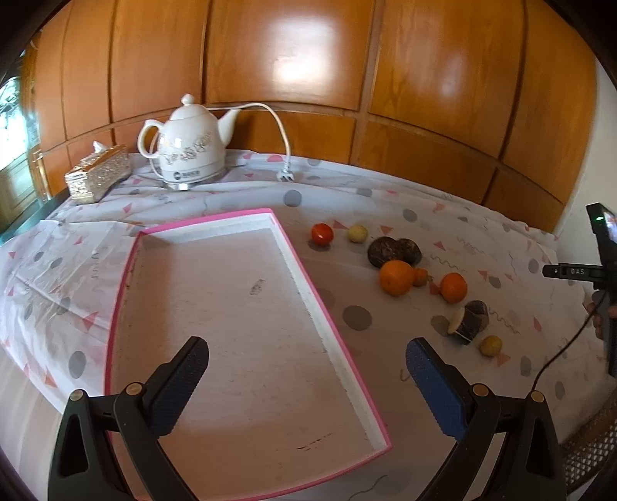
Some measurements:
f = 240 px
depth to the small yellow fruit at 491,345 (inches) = 7.6
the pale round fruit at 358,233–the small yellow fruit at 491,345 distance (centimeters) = 22.5
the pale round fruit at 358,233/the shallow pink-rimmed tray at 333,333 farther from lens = pale round fruit
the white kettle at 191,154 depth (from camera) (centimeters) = 37.4
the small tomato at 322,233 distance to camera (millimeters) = 296
